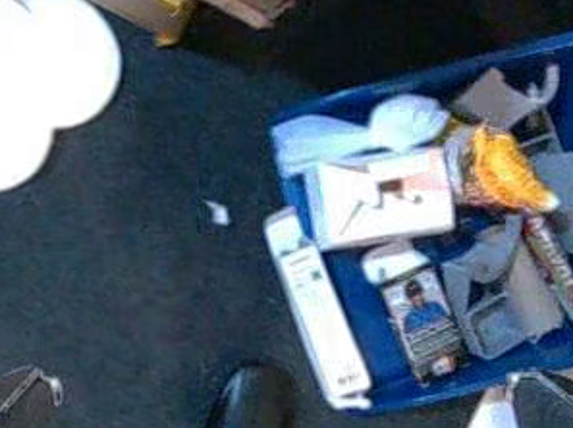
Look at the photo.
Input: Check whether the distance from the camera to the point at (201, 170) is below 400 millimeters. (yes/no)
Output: no
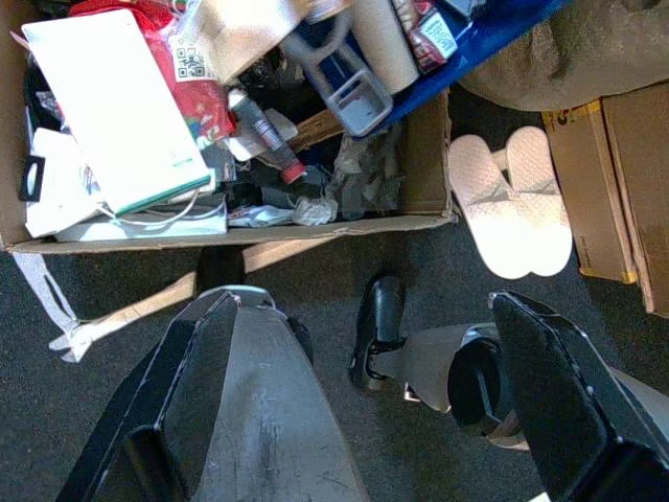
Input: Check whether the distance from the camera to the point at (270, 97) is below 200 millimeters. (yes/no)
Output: no
